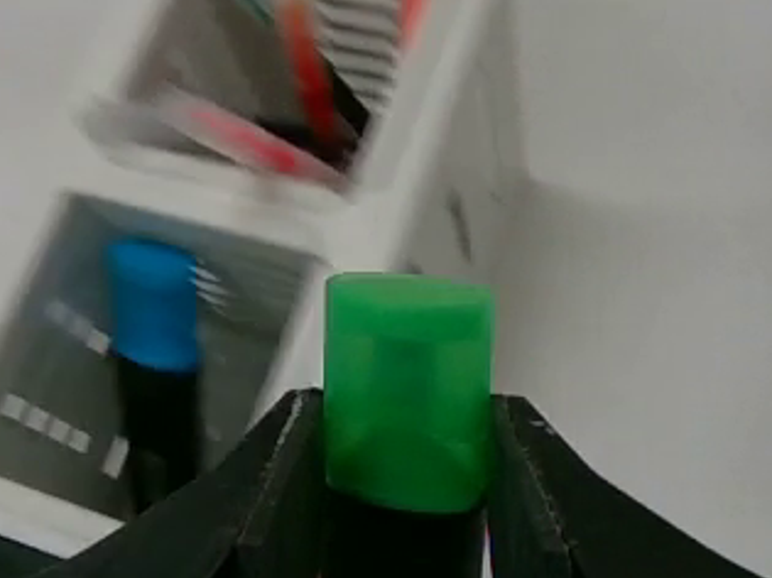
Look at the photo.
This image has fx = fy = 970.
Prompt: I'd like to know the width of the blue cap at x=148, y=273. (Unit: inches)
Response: I'd say 0.9 in.

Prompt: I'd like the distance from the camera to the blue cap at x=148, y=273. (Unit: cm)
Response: Somewhere near 25.9 cm.

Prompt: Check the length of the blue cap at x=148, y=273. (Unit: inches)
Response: That's around 1.3 in.

